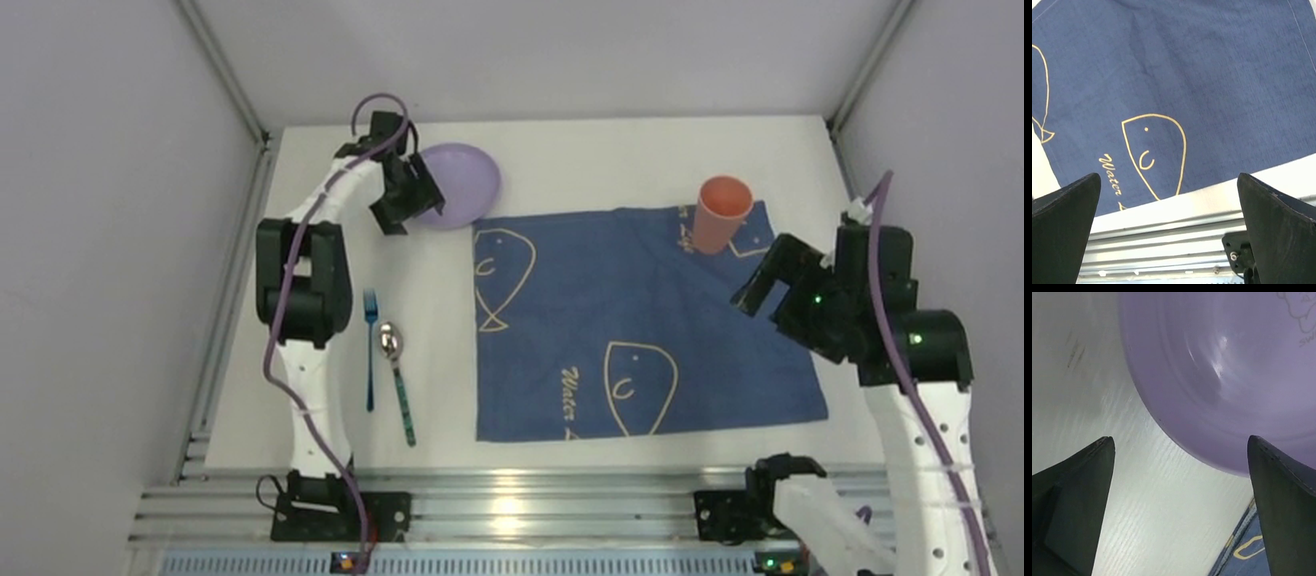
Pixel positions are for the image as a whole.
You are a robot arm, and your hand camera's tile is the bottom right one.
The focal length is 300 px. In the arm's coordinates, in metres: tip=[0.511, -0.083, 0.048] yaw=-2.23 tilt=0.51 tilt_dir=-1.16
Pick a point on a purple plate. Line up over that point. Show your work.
Purple plate: at (1273, 337)
Going straight down, the gripper lands at: (1178, 441)
Offset right in the picture ≈ 0.056 m
Offset up in the picture ≈ 0.046 m
Picture right, in the arm's axes = (cos(yaw), sin(yaw)) = (cos(-2.23), sin(-2.23)) = (-0.612, -0.790)
Picture up, in the arm's axes = (-sin(yaw), cos(yaw)) = (0.790, -0.612)
Move = offset right × picture right + offset up × picture up = 0.056 × (-0.612, -0.790) + 0.046 × (0.790, -0.612) = (0.002, -0.072) m
New position = tip + move = (0.511, -0.083) + (0.002, -0.072) = (0.513, -0.155) m
Distance to move = √(0.002² + (-0.072)²) = 0.072 m
Lined up before moving (within 0.02 m)? 0.072 ≥ 0.02, so no
